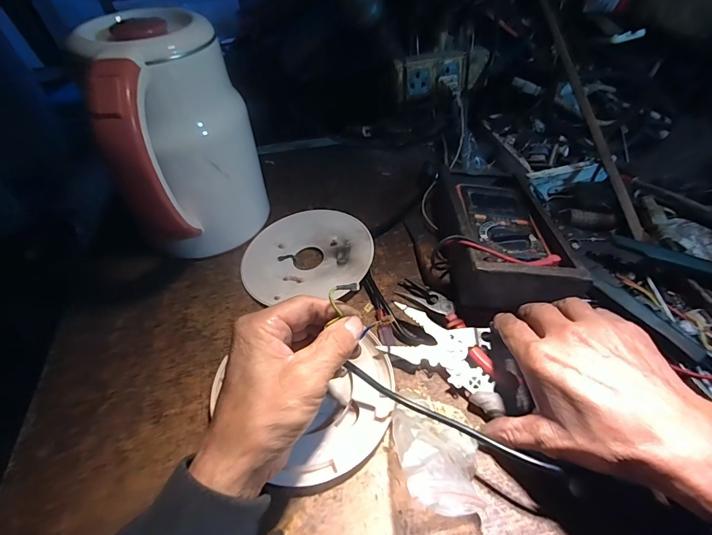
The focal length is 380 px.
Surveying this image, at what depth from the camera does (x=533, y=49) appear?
1.822 ft

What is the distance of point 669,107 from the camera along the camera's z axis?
54.9 centimetres

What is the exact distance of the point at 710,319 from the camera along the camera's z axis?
0.373 metres

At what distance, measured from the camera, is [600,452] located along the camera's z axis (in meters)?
0.229

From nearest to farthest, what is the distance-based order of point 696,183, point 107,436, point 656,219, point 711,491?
point 711,491 < point 107,436 < point 656,219 < point 696,183

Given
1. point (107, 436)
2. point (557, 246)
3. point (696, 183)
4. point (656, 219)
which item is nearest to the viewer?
point (107, 436)

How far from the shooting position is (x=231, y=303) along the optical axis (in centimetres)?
40.3

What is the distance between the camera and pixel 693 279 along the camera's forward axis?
0.378 meters

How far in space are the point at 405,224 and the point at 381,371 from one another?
0.200 metres

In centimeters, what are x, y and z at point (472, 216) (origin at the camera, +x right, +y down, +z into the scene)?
(12.7, -5.6, 41.3)

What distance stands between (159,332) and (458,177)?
377mm

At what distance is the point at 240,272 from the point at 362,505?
0.865ft

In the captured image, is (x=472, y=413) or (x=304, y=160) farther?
(x=304, y=160)

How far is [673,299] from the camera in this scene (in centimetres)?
39.8

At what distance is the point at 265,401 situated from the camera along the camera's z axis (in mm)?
222

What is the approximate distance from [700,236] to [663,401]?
313 mm

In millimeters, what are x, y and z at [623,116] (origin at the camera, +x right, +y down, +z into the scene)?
(371, -210, 524)

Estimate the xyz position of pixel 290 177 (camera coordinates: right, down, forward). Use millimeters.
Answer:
(-97, -134, 556)

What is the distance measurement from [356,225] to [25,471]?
36.5 cm

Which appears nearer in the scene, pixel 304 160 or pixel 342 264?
pixel 342 264

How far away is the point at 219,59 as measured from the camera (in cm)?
37.1

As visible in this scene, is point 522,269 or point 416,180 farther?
point 416,180

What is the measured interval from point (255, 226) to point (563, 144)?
1.417 ft
